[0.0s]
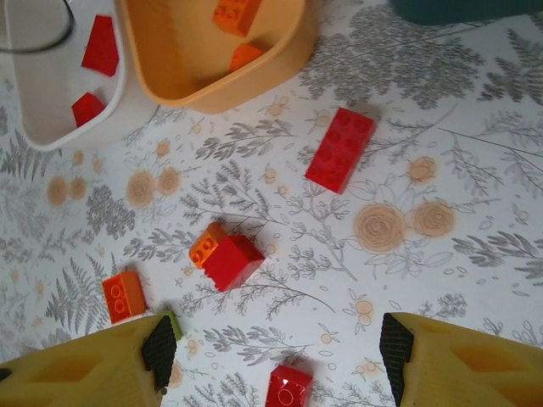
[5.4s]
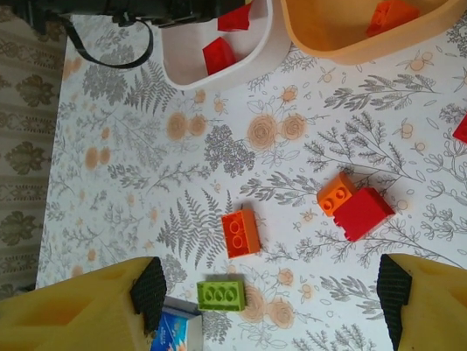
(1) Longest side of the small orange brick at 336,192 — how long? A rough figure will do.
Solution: 4 centimeters
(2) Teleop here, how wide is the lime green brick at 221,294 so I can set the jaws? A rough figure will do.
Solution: 3 centimeters
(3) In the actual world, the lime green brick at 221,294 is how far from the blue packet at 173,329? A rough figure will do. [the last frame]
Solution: 8 centimeters
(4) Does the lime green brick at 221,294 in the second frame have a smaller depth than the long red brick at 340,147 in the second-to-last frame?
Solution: no
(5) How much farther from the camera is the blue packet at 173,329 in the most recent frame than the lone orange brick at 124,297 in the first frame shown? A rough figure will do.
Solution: 5 centimeters
